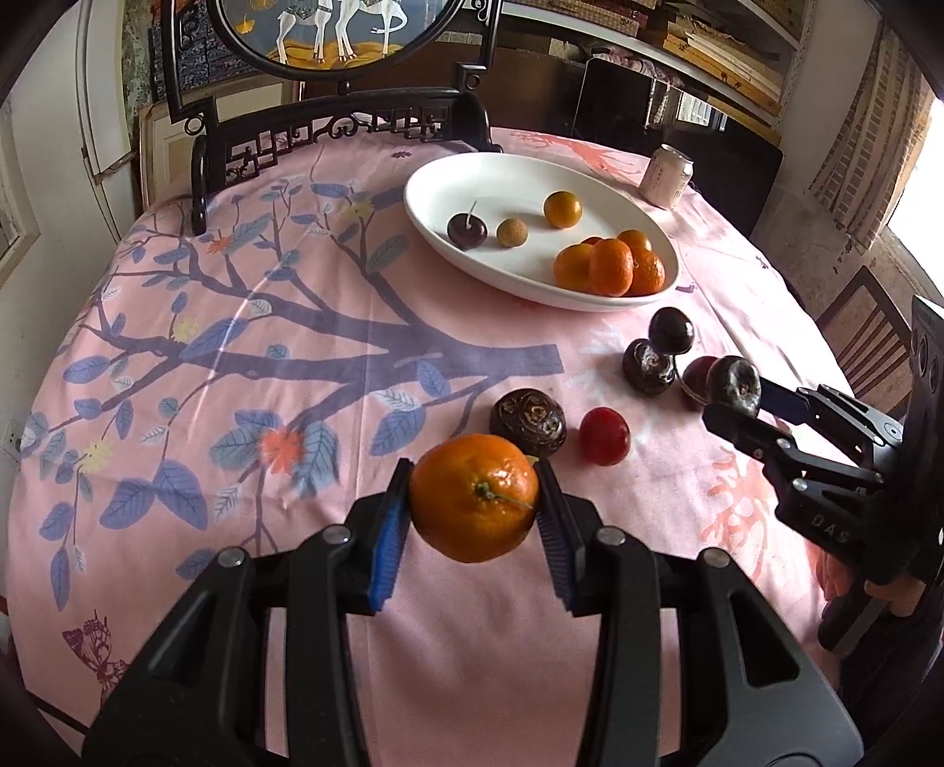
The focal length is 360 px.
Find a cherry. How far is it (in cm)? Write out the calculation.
Pixel: (467, 229)
Endpoints: (450, 218), (482, 244)
Size in pixels = √((482 − 450)² + (244 − 218)²) = 41 px
True size ≈ 3.2 cm
Distance from the camera = focal length × true size ÷ size in pixels = 360 × 3.2 ÷ 41 = 28.1 cm
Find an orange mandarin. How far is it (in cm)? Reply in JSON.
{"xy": [474, 497], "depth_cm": 9.2}
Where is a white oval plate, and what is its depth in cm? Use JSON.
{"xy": [472, 178], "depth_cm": 33.7}
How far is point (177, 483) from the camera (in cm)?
14.2
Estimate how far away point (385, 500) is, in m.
0.09
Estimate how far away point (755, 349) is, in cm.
27.9
